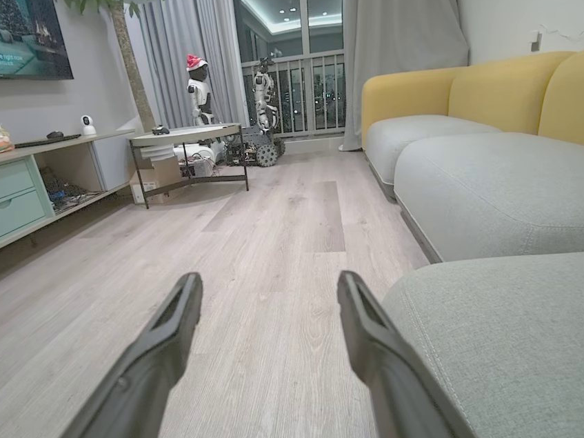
1. What's the camera's distance to the small table near (x=192, y=136)? Report lengths in m.
About 2.02 m
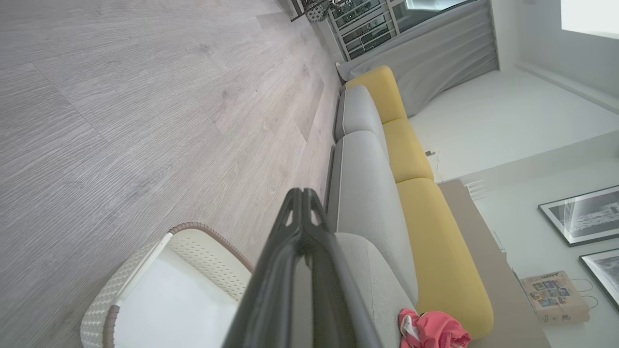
2. What's the camera's distance to the grey pleated curtain near (x=435, y=52)? Report lengths in m.
About 3.11 m
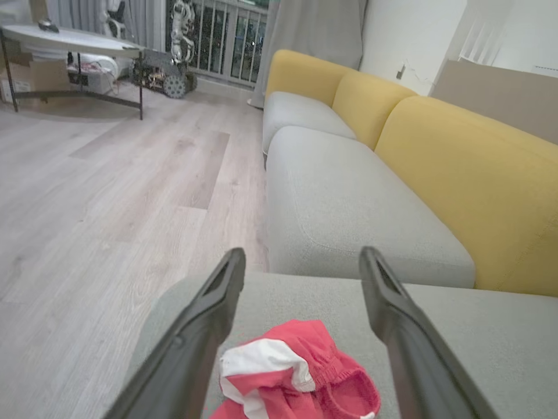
3. What's the camera's distance to the round table near (x=68, y=40)? Report lengths in m.
About 1.75 m
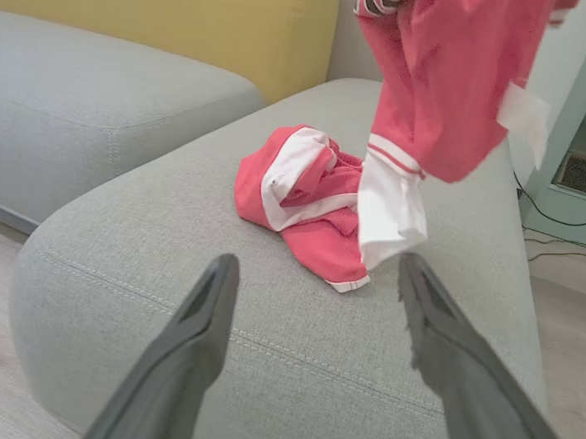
4. What's the camera's distance to the crumpled red garment near (x=307, y=197)? Report lengths in m.
About 0.39 m
